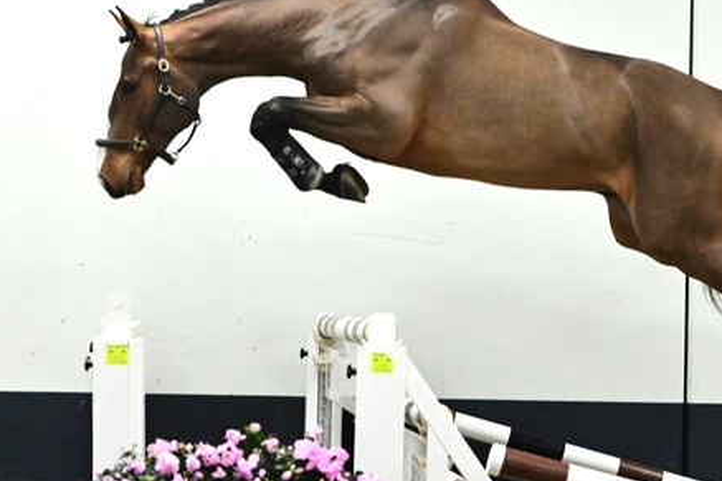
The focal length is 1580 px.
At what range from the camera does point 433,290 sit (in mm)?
4760

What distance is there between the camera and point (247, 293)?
15.6 feet

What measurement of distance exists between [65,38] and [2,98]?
257mm

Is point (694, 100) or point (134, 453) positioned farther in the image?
point (694, 100)

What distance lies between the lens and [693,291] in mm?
4783

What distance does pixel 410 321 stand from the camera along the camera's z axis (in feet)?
15.6

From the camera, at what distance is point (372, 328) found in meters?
3.66

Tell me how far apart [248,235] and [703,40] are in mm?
1490

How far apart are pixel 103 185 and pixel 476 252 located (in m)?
1.13

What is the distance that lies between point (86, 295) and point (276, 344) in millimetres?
585

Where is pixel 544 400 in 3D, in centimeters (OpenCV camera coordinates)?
(56, 49, 477)

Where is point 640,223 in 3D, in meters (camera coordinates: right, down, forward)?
(0.84, -0.05, 4.74)

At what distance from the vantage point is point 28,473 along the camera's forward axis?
4760 millimetres

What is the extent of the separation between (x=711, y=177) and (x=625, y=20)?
54 centimetres

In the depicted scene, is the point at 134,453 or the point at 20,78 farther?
the point at 20,78

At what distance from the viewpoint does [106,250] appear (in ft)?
15.5

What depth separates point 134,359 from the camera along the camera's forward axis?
12.4 feet

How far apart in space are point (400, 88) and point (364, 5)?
270 millimetres

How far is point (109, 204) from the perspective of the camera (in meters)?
4.74

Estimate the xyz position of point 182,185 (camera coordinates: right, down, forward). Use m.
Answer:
(-0.53, -0.16, 4.74)
